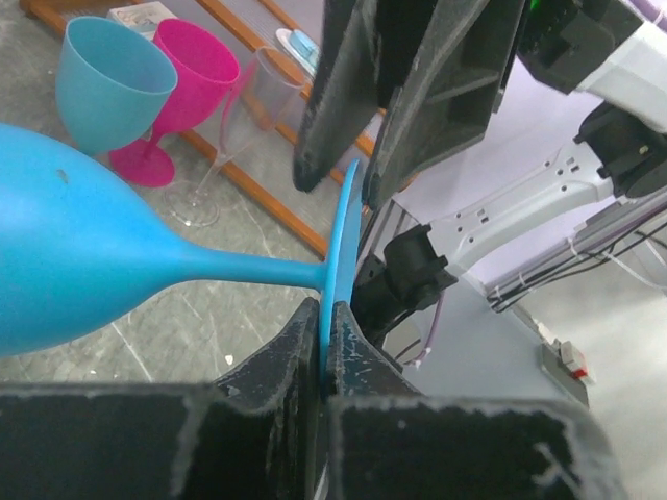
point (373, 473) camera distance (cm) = 3.0
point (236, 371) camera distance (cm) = 8.8
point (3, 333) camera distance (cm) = 12.8
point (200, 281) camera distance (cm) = 48.9
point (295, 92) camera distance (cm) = 42.6
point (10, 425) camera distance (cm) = 3.3
